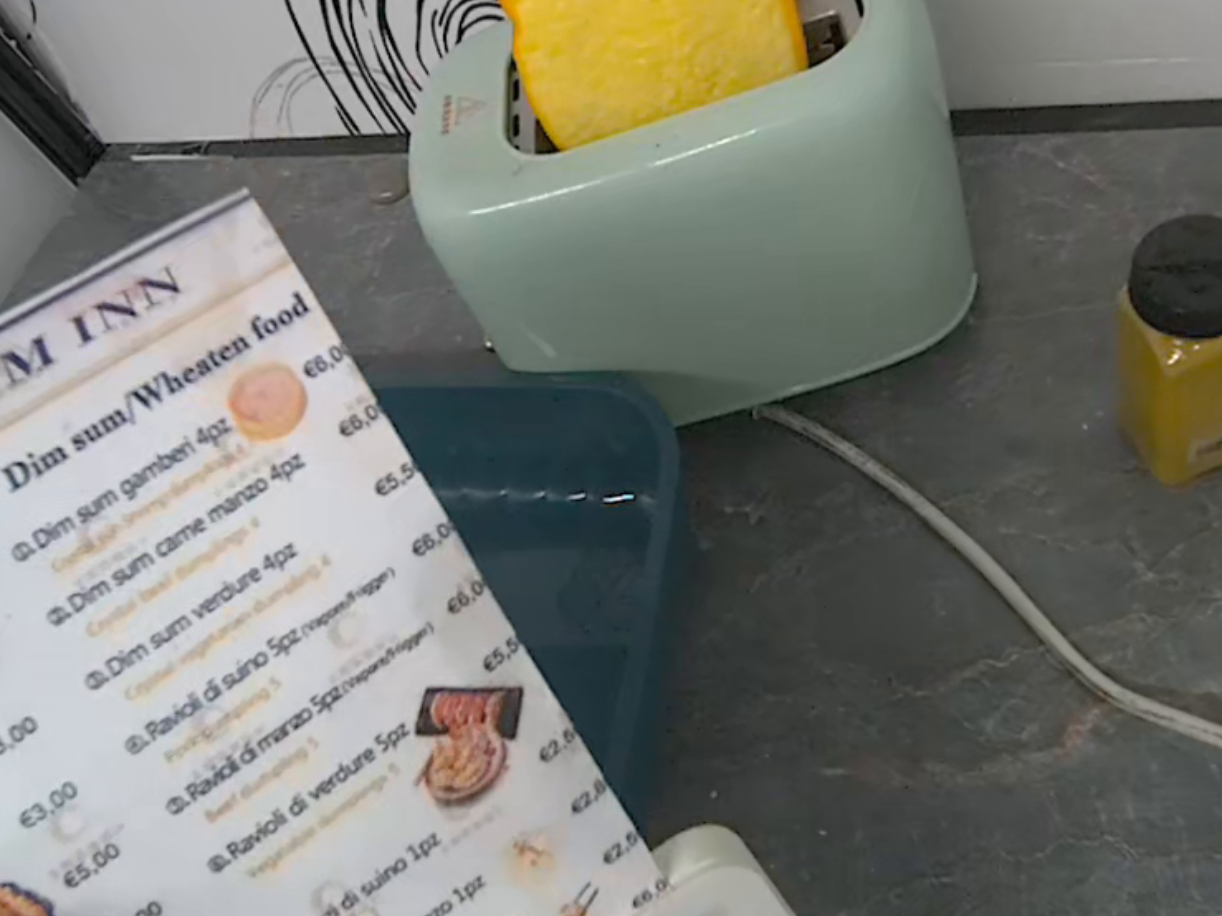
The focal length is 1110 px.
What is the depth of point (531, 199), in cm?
43.3
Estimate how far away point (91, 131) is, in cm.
92.4
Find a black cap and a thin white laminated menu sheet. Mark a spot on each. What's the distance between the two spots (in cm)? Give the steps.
Black cap: at (1193, 262), depth ≈ 38.4 cm
Thin white laminated menu sheet: at (45, 668), depth ≈ 19.6 cm
Difference across the image ≈ 30.1 cm
Depth difference = 38.4 − 19.6 = 18.8 cm
Total distance = √(difference across the image² + depth difference²) = √(30.1² + 18.8²) = 35.5 cm
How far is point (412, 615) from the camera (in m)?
0.211
